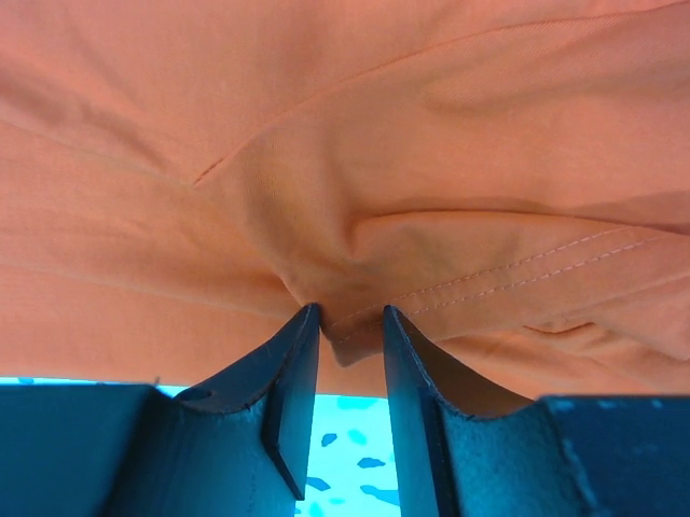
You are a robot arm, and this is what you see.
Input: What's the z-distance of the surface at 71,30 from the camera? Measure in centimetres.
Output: 12 cm
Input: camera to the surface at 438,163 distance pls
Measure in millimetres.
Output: 136 mm
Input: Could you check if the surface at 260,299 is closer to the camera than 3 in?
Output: no
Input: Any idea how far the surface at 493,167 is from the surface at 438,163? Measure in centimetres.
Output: 2 cm
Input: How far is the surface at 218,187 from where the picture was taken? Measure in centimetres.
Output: 14 cm
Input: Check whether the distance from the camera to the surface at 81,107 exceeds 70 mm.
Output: yes
